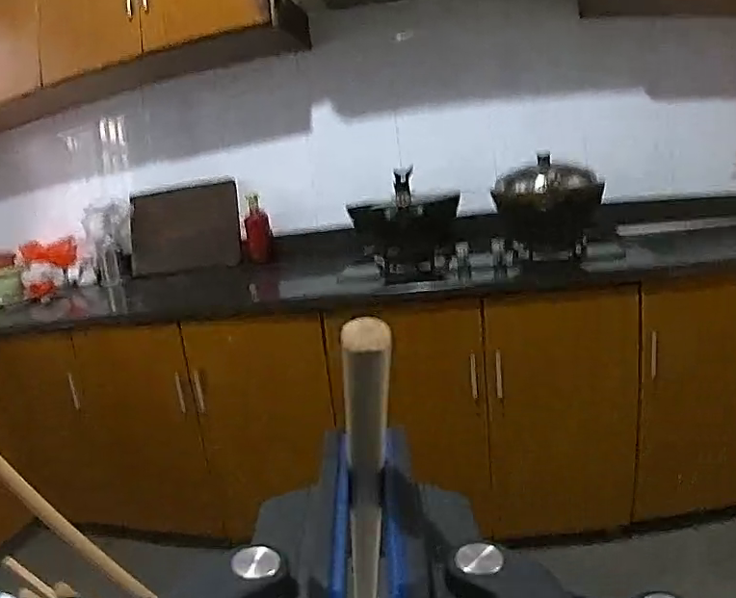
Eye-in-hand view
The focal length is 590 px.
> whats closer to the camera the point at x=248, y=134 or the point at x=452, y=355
the point at x=452, y=355
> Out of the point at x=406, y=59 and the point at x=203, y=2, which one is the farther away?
the point at x=406, y=59
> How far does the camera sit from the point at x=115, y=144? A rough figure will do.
2.0 meters
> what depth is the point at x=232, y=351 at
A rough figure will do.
1.5 meters
